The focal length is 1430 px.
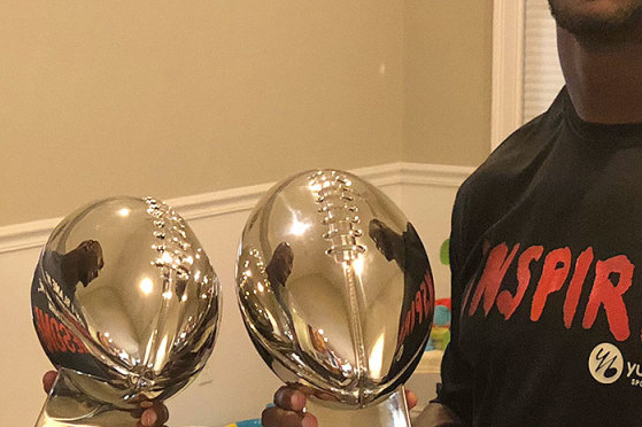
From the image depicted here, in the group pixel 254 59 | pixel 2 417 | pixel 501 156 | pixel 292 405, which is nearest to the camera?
pixel 292 405

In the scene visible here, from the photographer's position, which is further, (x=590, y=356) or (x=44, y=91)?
(x=44, y=91)

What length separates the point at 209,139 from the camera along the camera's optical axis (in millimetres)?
4485

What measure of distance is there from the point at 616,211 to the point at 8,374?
258 centimetres

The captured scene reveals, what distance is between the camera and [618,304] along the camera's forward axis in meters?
1.50

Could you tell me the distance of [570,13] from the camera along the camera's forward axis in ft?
5.03

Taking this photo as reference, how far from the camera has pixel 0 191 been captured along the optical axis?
3826mm

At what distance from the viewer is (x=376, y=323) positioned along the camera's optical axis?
4.55ft

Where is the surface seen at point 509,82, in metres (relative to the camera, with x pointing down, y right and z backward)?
(-0.46, 0.65, -5.04)

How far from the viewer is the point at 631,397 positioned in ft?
4.88

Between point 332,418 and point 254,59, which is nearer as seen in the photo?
point 332,418

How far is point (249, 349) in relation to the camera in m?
4.73

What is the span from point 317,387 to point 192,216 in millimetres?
3025

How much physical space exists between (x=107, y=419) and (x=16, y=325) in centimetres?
244

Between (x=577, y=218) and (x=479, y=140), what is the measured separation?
358 centimetres

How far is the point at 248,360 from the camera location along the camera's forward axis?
4.71 metres

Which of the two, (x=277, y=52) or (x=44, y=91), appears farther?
(x=277, y=52)

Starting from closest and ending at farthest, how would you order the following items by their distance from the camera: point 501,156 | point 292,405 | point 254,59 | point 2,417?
point 292,405 → point 501,156 → point 2,417 → point 254,59

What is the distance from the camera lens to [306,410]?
1441 millimetres

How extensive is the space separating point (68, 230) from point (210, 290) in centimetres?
16

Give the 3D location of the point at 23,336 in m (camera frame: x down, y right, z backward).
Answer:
(0.34, -0.81, -3.85)

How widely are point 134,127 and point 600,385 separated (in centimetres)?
288

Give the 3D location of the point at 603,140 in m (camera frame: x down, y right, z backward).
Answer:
(-0.08, 0.31, -1.59)
